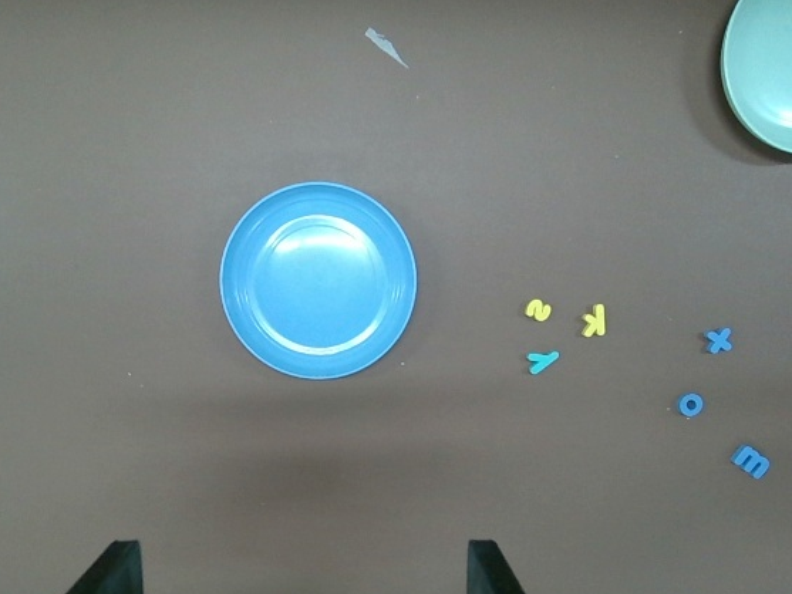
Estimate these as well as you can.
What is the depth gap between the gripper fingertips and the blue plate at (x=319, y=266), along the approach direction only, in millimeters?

411 millimeters.

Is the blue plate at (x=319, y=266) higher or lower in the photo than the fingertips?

Higher.

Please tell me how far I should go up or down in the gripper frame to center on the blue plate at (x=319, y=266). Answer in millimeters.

106 millimeters up.

